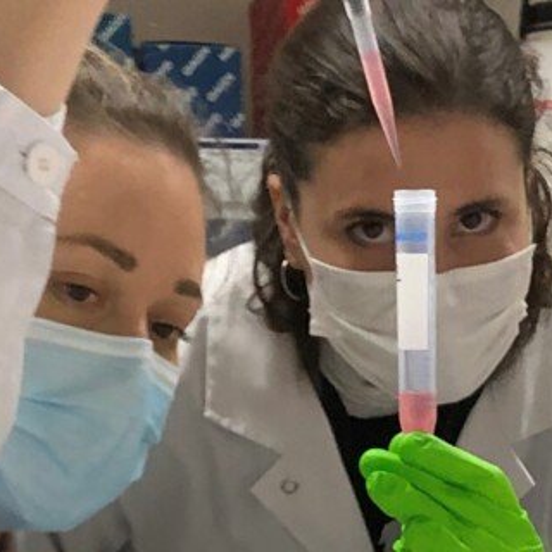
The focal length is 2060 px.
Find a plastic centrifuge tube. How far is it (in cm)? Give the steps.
Location: (416, 307)
Opposite edges: (414, 190), (420, 430)
Apparent size = √((420 - 414)² + (430 - 190)²) = 240 px
Actual size ≈ 10.6 cm
Distance = focal length × actual size / apparent size = 2060 × 10.6 / 240 = 91.0 cm
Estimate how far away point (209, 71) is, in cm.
148.9
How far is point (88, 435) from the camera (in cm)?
99.8
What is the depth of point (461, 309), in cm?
109.8
